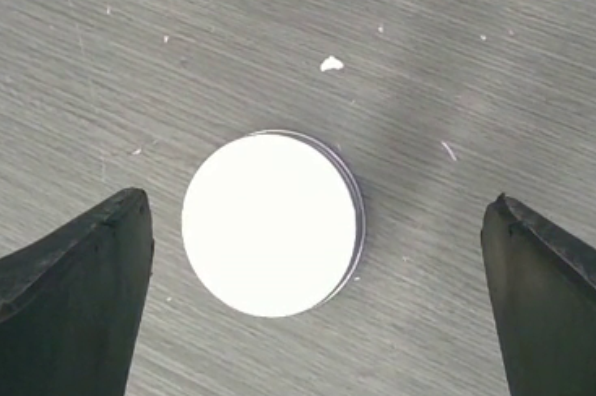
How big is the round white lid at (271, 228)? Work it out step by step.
Actual size ≈ 8.2 cm
Opposite edges: (271, 133), (271, 317)
Size in pixels = 317 - 133 = 184 px
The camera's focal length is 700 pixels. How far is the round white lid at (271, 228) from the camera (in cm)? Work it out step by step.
Depth = focal length * actual size / size in pixels = 700 * 8.2 / 184 = 31.2 cm
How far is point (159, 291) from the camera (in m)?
0.337
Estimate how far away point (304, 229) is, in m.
0.309
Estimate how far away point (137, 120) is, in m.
0.341
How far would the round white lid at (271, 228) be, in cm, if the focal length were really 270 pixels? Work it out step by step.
Depth = focal length * actual size / size in pixels = 270 * 8.2 / 184 = 12.0 cm
